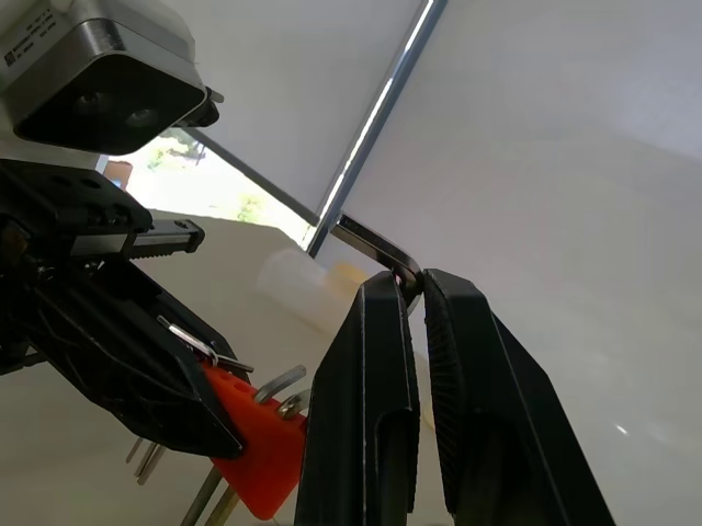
### Report the depth value at point (88, 232).
11.9 centimetres

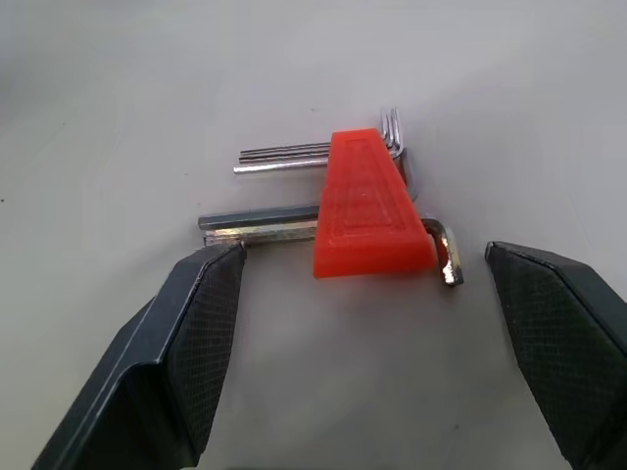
### Report the depth value at point (421, 401).
8.8 centimetres

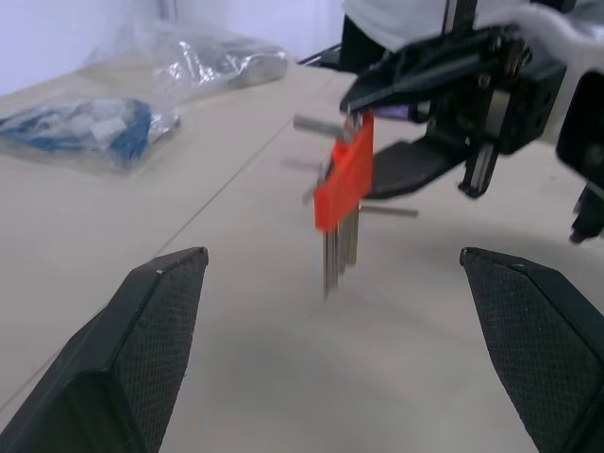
### Report the depth value at point (160, 426).
6.9 centimetres

